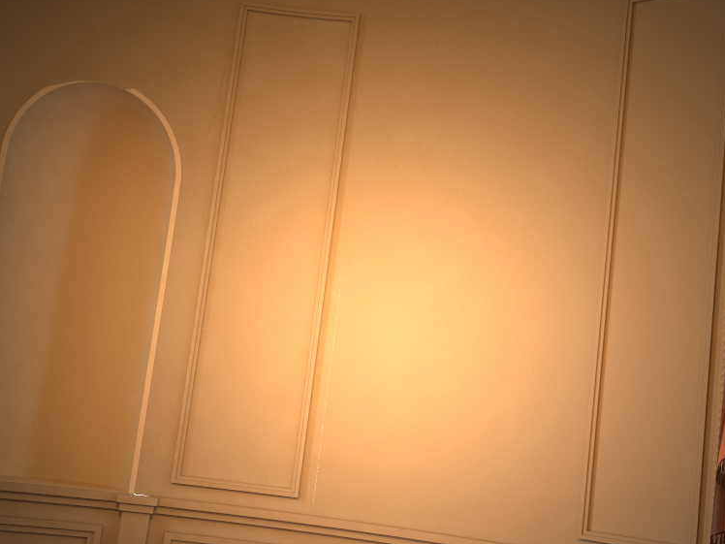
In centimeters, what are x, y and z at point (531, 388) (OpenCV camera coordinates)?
(87, 60, 438)

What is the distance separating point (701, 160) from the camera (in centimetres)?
417

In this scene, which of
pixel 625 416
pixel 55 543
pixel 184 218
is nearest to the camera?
pixel 625 416

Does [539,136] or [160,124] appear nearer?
[539,136]

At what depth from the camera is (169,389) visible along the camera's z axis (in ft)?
15.6

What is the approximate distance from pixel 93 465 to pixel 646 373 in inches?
124

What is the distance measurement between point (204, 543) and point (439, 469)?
135 centimetres

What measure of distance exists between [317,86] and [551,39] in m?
1.35

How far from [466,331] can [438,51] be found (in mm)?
1640

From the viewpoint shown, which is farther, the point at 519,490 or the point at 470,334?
the point at 470,334

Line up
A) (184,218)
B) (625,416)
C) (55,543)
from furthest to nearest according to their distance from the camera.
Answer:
(184,218) → (55,543) → (625,416)

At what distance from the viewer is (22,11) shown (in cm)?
490

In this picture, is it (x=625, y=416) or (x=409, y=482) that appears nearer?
(x=625, y=416)

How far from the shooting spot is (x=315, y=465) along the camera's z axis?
465 cm

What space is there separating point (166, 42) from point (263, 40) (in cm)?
56

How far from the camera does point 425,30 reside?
5.10 m

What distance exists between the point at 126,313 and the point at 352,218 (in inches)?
58.0

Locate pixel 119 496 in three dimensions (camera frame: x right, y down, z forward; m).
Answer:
(-1.30, 1.20, 4.54)

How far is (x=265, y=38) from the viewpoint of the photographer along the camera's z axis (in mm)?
5195

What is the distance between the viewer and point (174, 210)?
4.95 metres

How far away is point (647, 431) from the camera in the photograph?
4.01 m

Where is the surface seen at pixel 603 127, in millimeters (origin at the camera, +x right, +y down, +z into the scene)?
(1255, -749, 4532)

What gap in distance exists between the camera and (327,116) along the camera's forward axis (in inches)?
200
